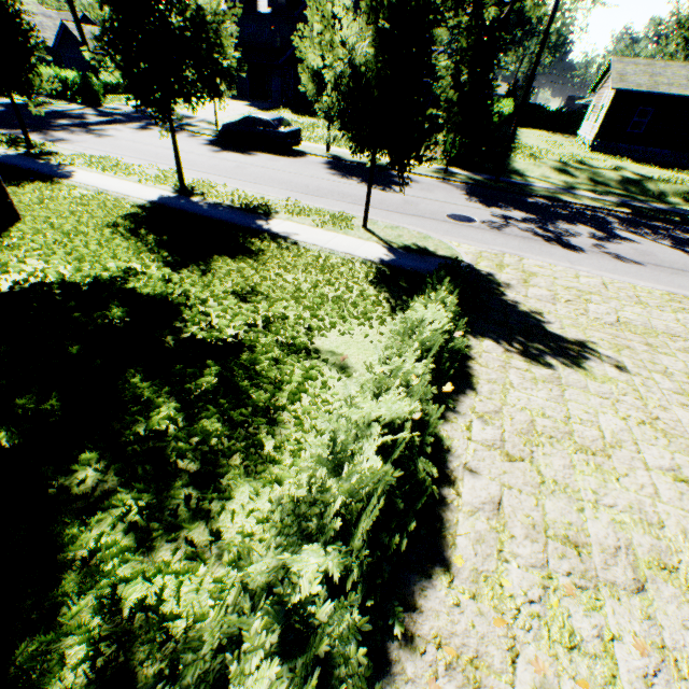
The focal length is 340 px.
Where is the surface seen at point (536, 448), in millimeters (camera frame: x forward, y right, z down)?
(3918, 2185, 1182)

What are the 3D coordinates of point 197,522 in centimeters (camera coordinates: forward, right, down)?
(243, -103, 125)

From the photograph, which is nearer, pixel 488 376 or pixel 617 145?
pixel 488 376

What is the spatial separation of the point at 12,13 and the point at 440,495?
20.1 metres

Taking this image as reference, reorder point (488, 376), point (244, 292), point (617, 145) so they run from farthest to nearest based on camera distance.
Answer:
point (617, 145)
point (244, 292)
point (488, 376)

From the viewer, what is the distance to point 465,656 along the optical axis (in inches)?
87.9

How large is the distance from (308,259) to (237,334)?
13.1ft

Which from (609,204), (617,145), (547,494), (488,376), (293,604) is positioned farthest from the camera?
(617,145)

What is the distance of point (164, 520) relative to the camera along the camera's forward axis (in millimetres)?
2482

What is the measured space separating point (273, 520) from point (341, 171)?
1758cm

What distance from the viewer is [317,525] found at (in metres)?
2.33

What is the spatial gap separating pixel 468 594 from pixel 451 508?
718mm

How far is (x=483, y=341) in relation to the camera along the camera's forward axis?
5.92 m

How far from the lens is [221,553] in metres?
2.36

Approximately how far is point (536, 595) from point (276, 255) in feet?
24.3

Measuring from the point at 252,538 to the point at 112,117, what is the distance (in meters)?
31.5

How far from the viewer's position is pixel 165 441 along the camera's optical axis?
9.96ft

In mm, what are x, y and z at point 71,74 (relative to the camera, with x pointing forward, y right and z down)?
(27375, -21686, -21429)

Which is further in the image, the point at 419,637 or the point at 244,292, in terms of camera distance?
the point at 244,292

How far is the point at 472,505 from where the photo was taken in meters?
3.18

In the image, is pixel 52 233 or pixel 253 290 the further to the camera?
pixel 52 233

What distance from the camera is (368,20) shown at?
7.72 metres

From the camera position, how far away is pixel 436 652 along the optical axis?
2.23 meters
